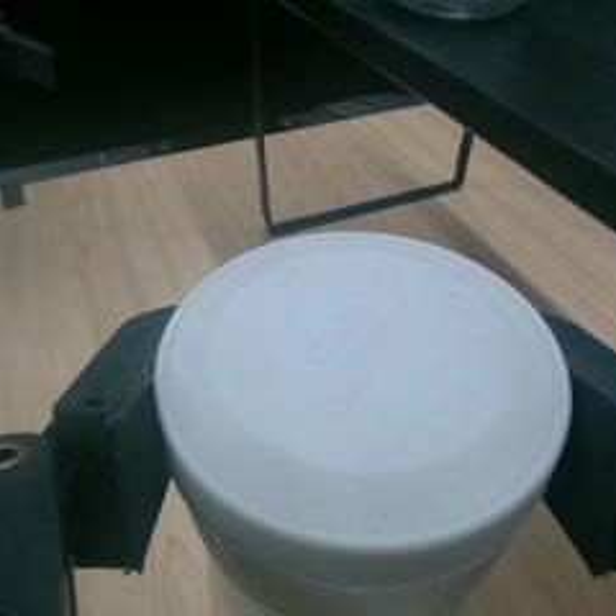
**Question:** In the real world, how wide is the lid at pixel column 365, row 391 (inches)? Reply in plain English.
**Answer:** The width across the lid at pixel column 365, row 391 works out to 2 inches.

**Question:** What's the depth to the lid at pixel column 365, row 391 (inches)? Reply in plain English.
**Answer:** The z-distance from the camera to the lid at pixel column 365, row 391 is 3 inches.

